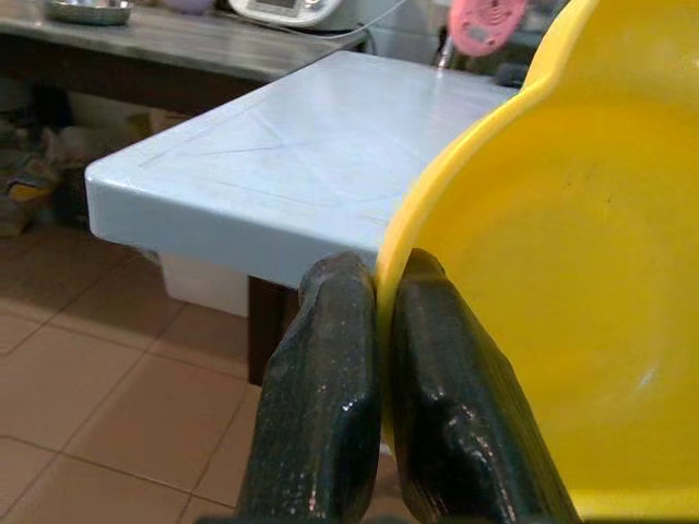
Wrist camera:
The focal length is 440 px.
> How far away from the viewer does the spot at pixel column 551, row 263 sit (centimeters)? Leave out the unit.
13.2
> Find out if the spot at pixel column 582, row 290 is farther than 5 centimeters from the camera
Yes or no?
Yes.
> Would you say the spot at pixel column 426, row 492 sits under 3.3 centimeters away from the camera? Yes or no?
No.
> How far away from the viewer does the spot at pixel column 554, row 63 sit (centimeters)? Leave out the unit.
8.3
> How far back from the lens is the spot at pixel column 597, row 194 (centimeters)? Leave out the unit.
13.0
